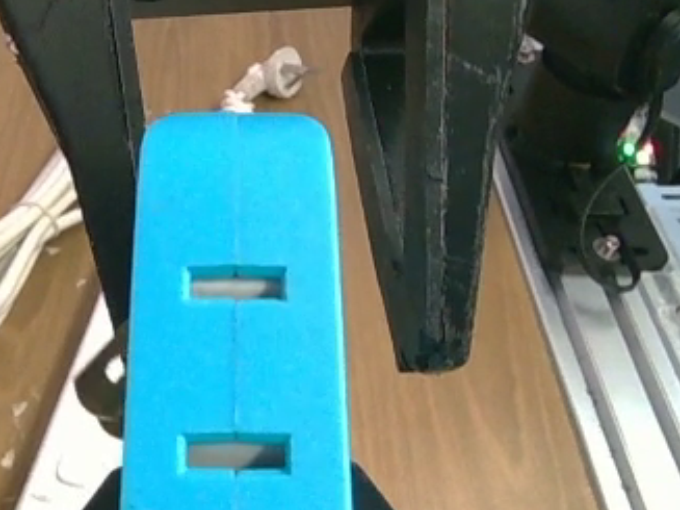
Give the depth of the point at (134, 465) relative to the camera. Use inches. about 2.2 inches
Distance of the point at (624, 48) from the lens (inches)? about 17.0 inches
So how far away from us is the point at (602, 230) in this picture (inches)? about 18.9 inches
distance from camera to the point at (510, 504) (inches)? about 14.6 inches
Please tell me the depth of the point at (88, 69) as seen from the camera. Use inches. about 3.8 inches
